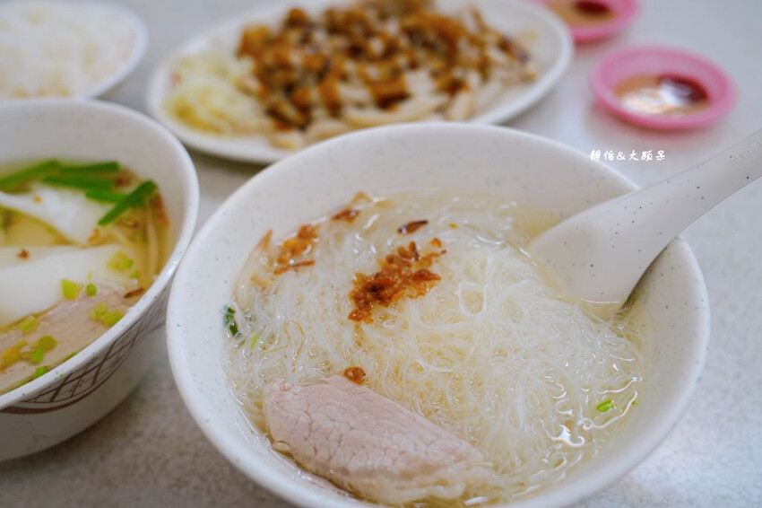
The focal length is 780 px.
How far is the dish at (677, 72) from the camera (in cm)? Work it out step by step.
Edges: (590, 88), (734, 88)
Actual span ≈ 8.3 cm
Span in pixels = 734 - 590 = 144 px
Depth = focal length * actual span / span in pixels = 780 * 8.3 / 144 = 45.0 cm
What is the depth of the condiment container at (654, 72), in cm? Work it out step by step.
Edges: (590, 88), (734, 88)
Actual span ≈ 8.3 cm
Span in pixels = 734 - 590 = 144 px
Depth = focal length * actual span / span in pixels = 780 * 8.3 / 144 = 45.0 cm
